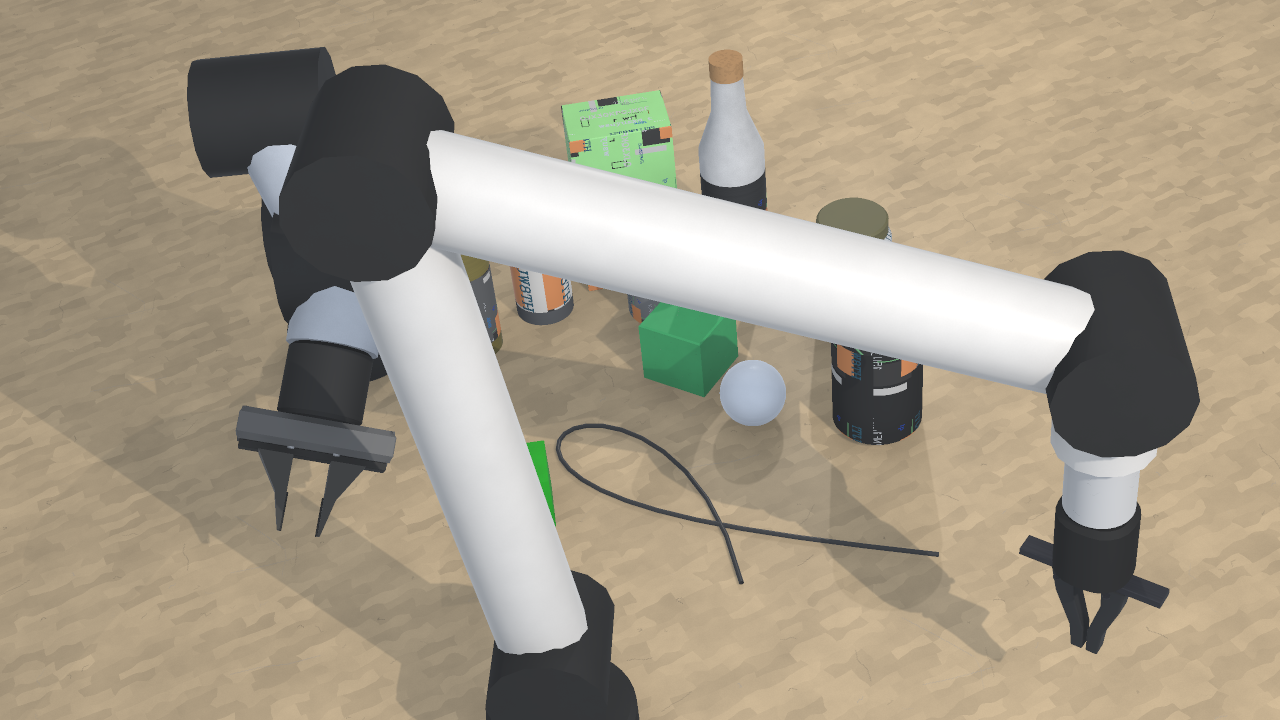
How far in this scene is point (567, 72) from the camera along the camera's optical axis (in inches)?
78.82

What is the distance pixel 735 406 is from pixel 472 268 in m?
0.266

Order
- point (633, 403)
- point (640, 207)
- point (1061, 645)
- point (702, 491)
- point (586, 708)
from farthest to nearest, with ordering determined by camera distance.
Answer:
1. point (633, 403)
2. point (702, 491)
3. point (1061, 645)
4. point (586, 708)
5. point (640, 207)

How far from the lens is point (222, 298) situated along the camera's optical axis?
173.3cm

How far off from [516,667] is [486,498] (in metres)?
0.148

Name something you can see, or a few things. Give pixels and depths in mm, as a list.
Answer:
- ball [752, 392]: 1488 mm

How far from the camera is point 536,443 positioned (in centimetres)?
145.7

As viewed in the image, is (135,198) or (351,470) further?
(135,198)

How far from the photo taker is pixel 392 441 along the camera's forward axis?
1339mm

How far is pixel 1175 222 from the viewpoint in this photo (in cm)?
169.4

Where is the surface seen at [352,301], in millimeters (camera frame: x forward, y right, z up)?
(1331, -216, 44)

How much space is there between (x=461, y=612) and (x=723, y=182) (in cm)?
46.8

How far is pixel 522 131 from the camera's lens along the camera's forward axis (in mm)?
1916

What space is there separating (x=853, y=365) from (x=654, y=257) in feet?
1.657

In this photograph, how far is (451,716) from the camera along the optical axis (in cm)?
131.4

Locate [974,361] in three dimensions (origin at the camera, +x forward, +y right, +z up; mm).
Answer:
(1003, 189, -1)

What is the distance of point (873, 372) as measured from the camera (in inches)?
56.52

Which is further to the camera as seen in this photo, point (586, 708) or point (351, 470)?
point (351, 470)
